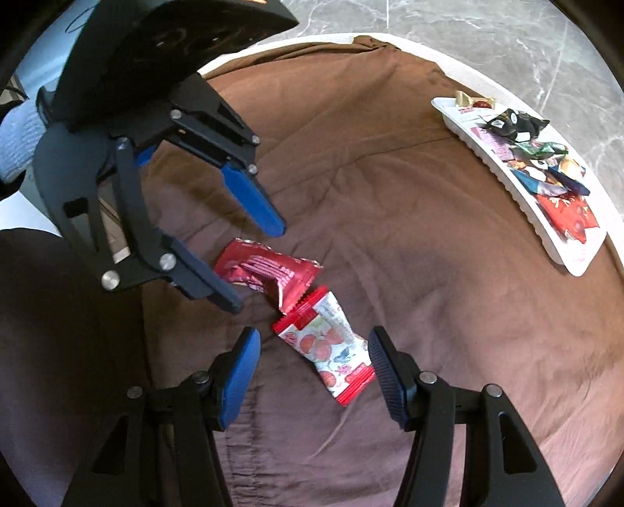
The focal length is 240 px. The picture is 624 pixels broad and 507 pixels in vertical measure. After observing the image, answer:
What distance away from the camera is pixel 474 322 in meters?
0.136

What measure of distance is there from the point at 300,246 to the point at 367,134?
155 millimetres

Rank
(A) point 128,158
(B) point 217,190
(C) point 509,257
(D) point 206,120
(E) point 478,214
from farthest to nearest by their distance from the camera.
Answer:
(B) point 217,190
(E) point 478,214
(C) point 509,257
(D) point 206,120
(A) point 128,158

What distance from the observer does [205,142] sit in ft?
0.378

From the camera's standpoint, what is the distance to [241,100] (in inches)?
11.12

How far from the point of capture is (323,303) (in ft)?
0.516

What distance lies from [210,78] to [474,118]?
503 millimetres

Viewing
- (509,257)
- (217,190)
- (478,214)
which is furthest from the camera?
(217,190)

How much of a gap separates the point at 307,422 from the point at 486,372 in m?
0.128

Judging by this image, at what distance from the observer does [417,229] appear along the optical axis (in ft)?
0.566

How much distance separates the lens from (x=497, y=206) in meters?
0.177

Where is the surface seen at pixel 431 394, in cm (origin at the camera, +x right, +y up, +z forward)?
(4.0, -4.2, 6.5)

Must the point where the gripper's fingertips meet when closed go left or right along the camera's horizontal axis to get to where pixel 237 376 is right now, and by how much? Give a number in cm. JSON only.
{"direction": "left", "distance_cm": 3.0}

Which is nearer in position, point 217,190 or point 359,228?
point 359,228

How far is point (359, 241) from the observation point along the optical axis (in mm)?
175

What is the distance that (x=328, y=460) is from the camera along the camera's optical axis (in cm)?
12.0

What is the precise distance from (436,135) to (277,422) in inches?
13.06

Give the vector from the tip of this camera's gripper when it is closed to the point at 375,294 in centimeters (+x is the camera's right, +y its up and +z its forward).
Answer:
(4.1, 1.8, 2.9)

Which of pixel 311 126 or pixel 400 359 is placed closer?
pixel 400 359

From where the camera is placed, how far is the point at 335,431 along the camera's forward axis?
0.434 feet

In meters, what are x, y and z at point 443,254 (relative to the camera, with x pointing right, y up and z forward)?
(0.098, 0.010, 0.162)

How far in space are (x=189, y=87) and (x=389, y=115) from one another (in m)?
0.240

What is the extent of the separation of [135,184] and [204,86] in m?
0.085

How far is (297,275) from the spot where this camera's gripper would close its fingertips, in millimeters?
45

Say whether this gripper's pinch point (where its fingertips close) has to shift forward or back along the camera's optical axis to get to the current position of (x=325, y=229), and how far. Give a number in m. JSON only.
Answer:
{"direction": "forward", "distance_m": 0.054}

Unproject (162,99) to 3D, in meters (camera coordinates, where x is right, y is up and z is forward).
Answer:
(-0.083, 0.093, 0.086)

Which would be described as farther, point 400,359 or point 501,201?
point 501,201
